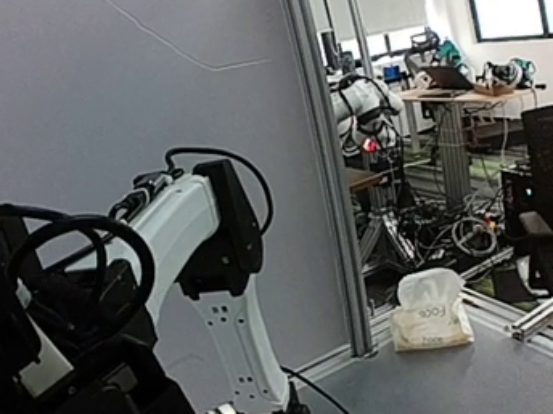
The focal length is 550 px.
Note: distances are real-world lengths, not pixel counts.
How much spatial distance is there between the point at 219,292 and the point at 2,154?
348mm

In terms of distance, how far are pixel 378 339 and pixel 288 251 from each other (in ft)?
0.93

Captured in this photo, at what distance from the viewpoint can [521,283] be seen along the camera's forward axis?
233.3 cm

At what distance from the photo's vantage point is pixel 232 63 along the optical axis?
773 mm

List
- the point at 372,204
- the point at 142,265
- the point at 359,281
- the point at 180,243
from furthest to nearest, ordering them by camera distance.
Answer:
the point at 372,204
the point at 359,281
the point at 180,243
the point at 142,265

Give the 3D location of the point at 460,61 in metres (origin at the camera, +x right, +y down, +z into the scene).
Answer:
(1.159, -0.905, 3.232)

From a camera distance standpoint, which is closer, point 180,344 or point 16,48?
point 16,48

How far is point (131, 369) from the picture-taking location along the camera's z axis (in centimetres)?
18.6

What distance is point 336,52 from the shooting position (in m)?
3.37

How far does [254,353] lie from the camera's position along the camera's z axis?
0.57 metres

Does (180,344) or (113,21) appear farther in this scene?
(180,344)

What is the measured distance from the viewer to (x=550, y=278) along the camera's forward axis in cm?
174.5

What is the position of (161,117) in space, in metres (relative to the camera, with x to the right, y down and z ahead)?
(-0.157, -0.124, 0.737)

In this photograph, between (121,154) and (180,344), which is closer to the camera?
(121,154)

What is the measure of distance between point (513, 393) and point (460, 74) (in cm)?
268.8

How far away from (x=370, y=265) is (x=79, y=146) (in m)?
2.36

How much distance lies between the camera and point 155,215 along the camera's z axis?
0.41 m

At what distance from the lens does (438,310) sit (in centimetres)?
94.1

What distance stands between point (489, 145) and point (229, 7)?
2921 millimetres

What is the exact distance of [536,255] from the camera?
6.045 ft

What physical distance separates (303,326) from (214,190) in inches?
19.18

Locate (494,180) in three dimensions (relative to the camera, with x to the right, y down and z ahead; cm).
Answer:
(143.5, -18.3, 342.5)

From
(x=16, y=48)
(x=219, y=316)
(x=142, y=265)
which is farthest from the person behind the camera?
(x=16, y=48)
